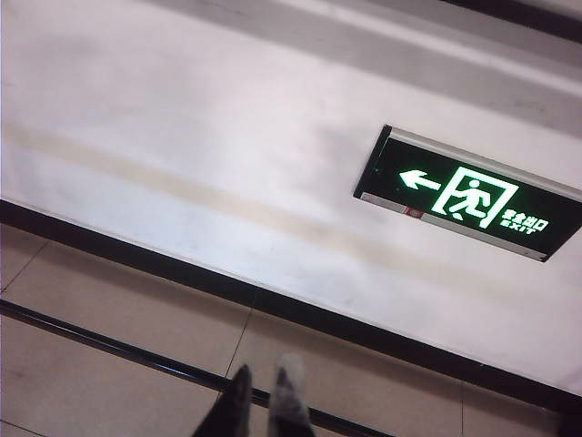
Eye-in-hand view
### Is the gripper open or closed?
The gripper is slightly open, with a narrow gap between its fingers.

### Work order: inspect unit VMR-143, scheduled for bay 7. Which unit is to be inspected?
Unit VMR-143

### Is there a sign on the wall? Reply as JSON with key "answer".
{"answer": "yes"}

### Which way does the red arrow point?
The arrow is green, not red, and it points left.

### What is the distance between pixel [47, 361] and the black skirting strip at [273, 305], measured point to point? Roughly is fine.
554 mm

